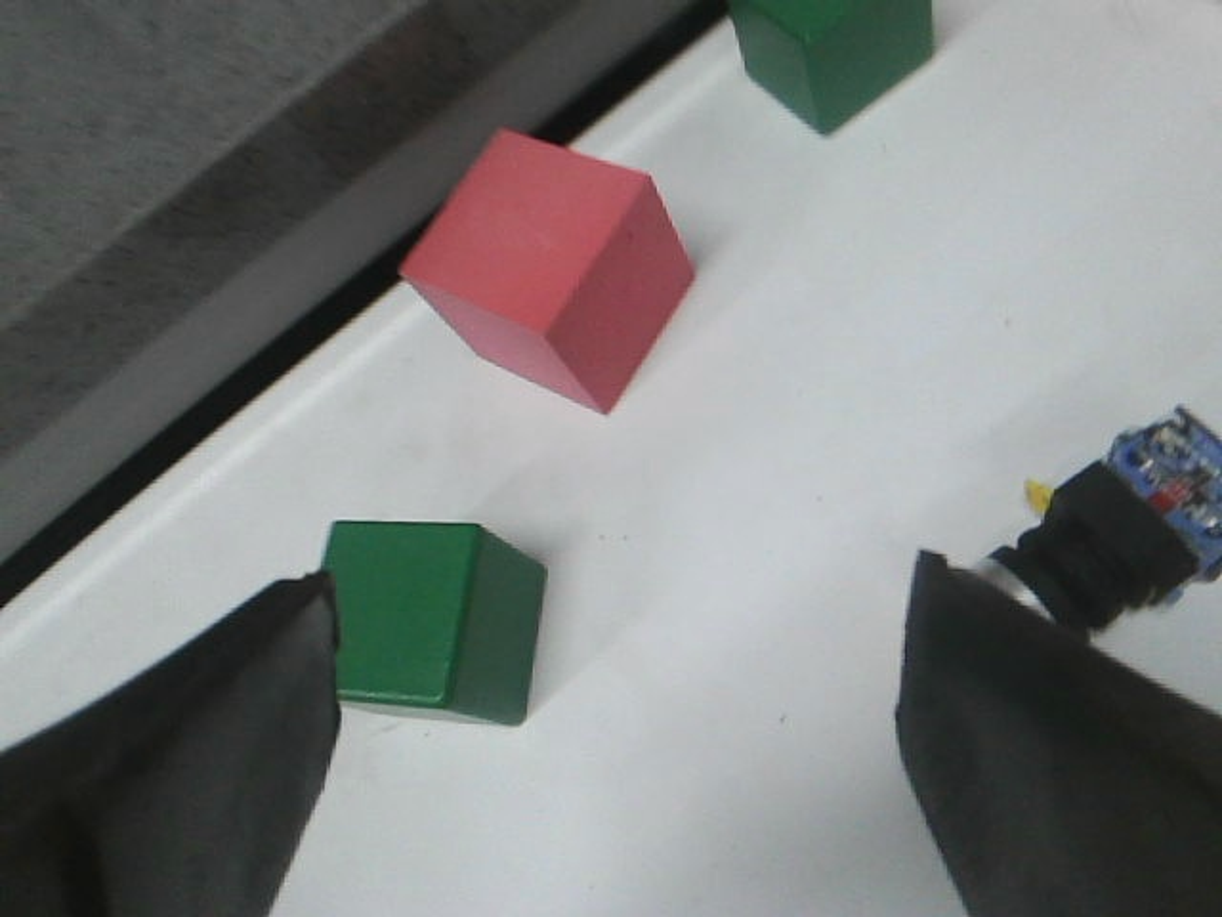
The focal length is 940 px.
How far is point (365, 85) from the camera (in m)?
0.29
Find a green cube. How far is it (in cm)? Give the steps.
Location: (430, 621)
Edge pixels: (419, 714), (439, 522)
Size in the image = √((439 − 419)² + (714 − 522)²) = 193 px
Real size ≈ 4.9 cm
Distance = focal length × real size ÷ size in the image = 940 × 4.9 ÷ 193 = 23.9 cm
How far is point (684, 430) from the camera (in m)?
0.29
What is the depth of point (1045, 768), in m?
0.08
